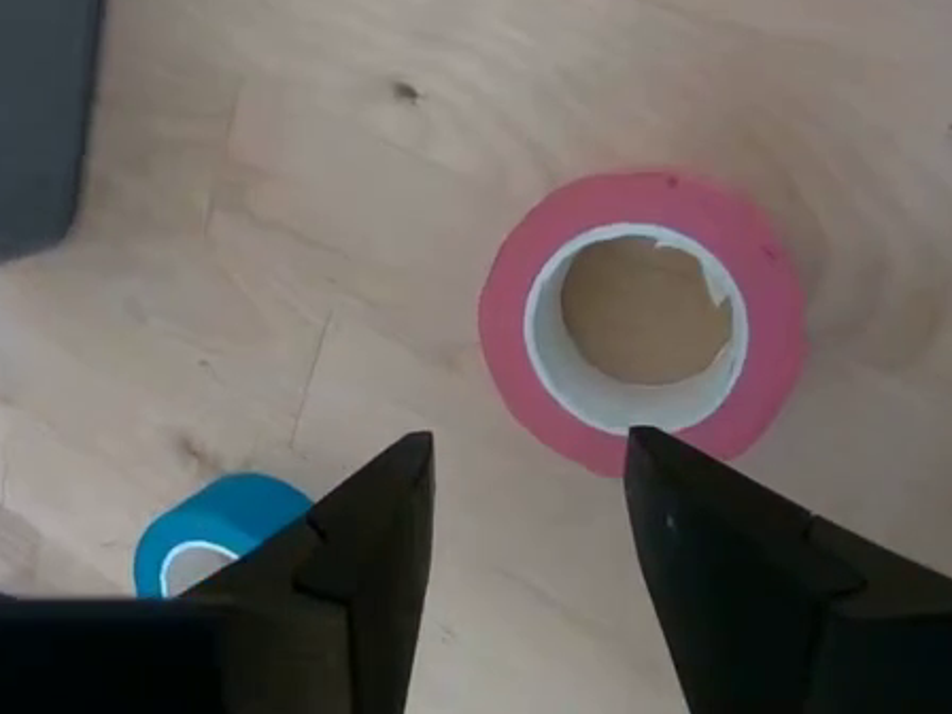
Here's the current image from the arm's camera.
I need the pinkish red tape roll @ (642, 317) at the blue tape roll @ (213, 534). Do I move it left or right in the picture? Left
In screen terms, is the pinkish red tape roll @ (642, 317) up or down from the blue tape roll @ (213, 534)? Up
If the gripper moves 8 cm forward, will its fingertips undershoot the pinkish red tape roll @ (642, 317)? No
